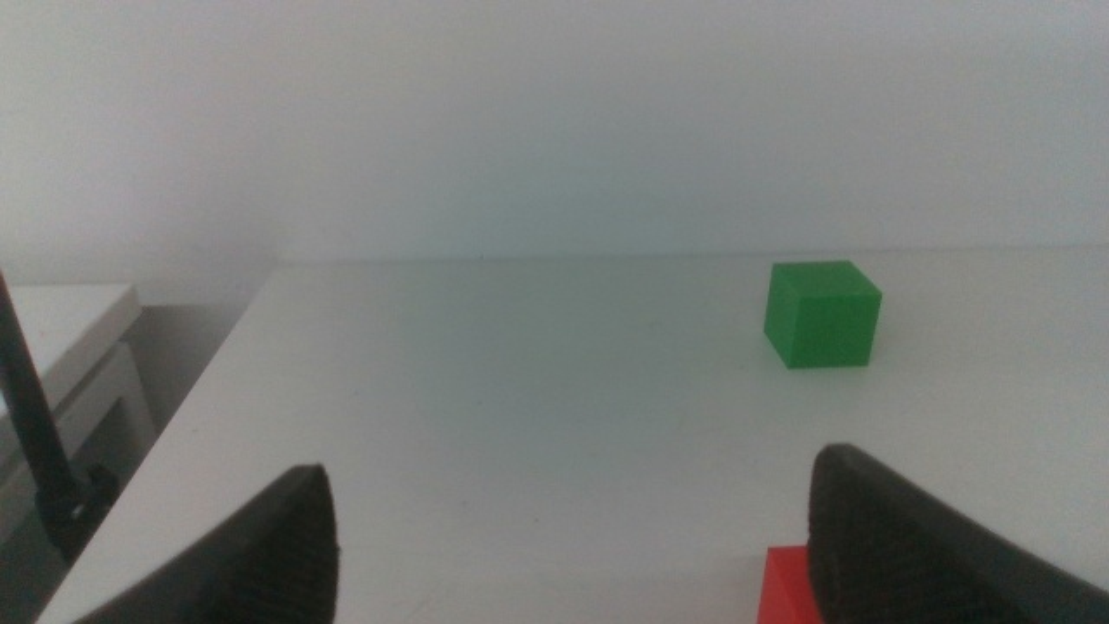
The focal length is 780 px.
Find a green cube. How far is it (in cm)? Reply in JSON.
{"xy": [825, 300], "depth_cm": 46.9}
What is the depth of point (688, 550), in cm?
35.5
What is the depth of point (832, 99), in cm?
60.9
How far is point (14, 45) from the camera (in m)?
0.566
